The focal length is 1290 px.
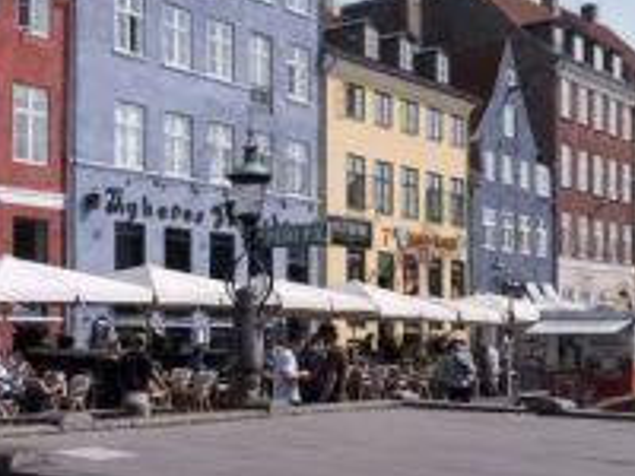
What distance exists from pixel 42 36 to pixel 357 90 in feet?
49.7

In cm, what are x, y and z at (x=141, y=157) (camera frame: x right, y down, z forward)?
(-479, -222, 3505)

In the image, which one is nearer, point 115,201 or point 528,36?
point 115,201

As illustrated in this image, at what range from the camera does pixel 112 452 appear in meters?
9.73

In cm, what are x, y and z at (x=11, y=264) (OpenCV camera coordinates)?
(-458, 41, 1899)

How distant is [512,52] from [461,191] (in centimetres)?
979

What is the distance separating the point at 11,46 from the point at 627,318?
52.8 feet

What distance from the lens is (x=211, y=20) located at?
3800 cm

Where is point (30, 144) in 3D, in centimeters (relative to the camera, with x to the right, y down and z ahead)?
(-710, -234, 3147)

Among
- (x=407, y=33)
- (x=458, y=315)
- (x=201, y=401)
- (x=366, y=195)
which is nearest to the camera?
(x=201, y=401)

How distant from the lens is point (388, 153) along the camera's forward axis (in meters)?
46.4

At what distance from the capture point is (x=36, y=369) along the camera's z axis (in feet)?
68.3

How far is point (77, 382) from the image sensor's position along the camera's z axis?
18.4 meters

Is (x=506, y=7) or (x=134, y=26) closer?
(x=134, y=26)

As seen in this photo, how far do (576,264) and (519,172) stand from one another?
6499 millimetres

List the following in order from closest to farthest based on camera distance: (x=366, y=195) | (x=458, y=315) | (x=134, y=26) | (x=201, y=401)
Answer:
(x=201, y=401), (x=458, y=315), (x=134, y=26), (x=366, y=195)

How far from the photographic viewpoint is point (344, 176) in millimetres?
43555

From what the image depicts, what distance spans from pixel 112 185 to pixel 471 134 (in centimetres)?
2339

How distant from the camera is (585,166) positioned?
6259cm

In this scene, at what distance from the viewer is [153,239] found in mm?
35181

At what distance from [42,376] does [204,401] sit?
255 cm

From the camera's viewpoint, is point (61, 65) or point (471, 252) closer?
point (61, 65)

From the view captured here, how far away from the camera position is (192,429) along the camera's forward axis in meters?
12.8
